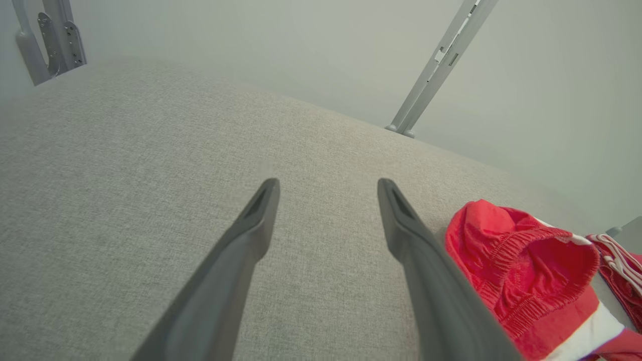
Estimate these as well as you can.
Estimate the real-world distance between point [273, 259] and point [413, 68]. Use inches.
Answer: That's roughly 26.8 inches.
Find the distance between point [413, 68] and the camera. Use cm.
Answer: I'd say 69.3 centimeters.
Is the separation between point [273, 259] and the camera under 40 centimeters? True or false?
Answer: True
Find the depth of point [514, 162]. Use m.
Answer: Depth: 0.881 meters.
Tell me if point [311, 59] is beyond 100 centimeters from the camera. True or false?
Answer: False
